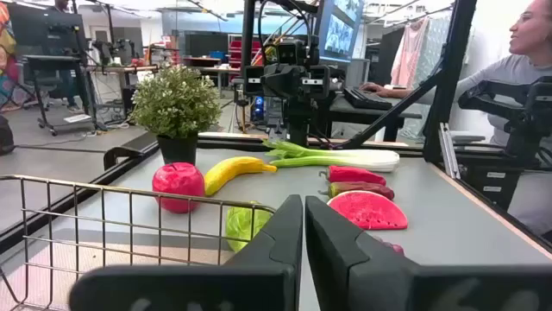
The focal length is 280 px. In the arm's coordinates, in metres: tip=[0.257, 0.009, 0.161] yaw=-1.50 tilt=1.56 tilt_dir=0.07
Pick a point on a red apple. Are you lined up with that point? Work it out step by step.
Red apple: pixel (177, 178)
Going straight down, the gripper lands: below the picture
Offset right in the picture ~ -0.139 m
Offset up in the picture ~ 0.234 m
Picture right, in the arm's axes = (cos(yaw), sin(yaw)) = (cos(-1.50), sin(-1.50)) = (0.071, -0.997)
Picture up, in the arm's axes = (-sin(yaw), cos(yaw)) = (0.997, 0.071)
Move = offset right * picture right + offset up * picture up = -0.139 * (0.071, -0.997) + 0.234 * (0.997, 0.071) = (0.223, 0.155) m
Target = tip + move = (0.257, 0.009) + (0.223, 0.155) = (0.480, 0.164) m
Length of the move = sqrt(0.223**2 + 0.155**2) = 0.272 m
Lined up (within 0.02 m)? 0.272 >= 0.02, so no
